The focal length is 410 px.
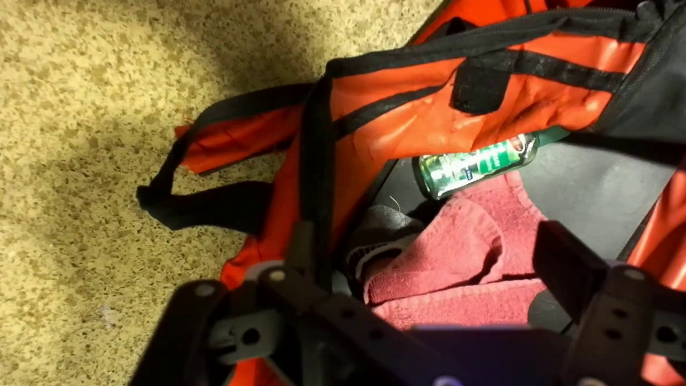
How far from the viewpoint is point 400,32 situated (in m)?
0.33

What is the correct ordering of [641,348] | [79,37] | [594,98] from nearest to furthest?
[641,348] < [594,98] < [79,37]

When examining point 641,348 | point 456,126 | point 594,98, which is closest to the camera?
point 641,348

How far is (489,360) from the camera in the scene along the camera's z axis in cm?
8.6

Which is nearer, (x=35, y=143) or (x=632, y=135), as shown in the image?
(x=632, y=135)

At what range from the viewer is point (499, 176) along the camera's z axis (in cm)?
32.7

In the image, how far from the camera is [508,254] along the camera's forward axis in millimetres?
304

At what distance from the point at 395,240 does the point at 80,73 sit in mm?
275

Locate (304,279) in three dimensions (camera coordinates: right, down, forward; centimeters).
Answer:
(-1.1, 2.4, 11.4)

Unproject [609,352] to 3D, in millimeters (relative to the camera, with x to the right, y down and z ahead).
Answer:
(52, 31, 78)

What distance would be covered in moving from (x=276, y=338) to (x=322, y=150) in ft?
0.47

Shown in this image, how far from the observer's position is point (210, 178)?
0.33 meters

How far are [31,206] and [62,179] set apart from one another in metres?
0.03

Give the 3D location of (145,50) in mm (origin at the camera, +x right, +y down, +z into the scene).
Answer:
(-153, -110, 319)

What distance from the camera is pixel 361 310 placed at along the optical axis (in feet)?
0.30

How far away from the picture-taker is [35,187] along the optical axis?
0.33 m

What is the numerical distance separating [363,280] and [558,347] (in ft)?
0.75

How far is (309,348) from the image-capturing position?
0.10 m

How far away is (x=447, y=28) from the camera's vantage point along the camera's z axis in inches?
11.29

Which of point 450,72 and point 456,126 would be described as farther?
point 456,126

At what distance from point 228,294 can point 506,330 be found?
0.07 metres

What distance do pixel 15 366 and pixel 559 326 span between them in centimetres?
46.0
